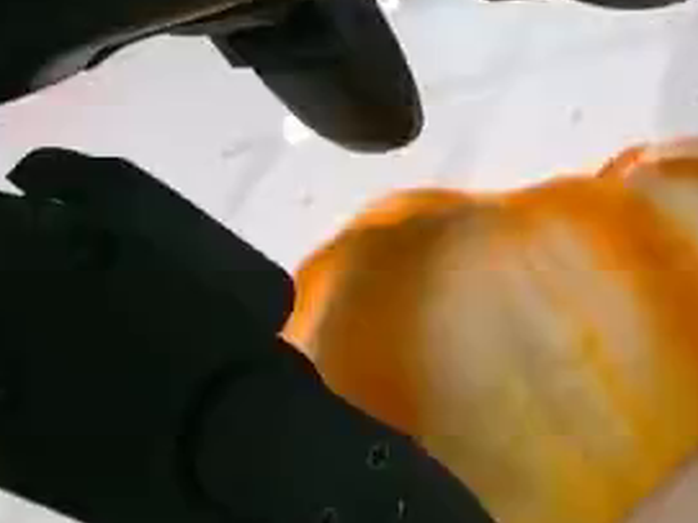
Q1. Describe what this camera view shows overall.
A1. Dark gripper parts reach in from the left and top of a blurry close-up view. On the right is a large, soft-looking object coloured orange, yellow and cream. Behind them is a pale, whitish surface.

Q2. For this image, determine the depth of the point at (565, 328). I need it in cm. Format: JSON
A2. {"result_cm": 14.6}

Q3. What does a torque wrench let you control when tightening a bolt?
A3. How much turning force is applied

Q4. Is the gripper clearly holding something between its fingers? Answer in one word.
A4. No

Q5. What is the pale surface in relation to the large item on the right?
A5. The pale surface is behind the orange and yellow item.

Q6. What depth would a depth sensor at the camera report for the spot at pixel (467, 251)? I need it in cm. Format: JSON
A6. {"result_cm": 15.2}

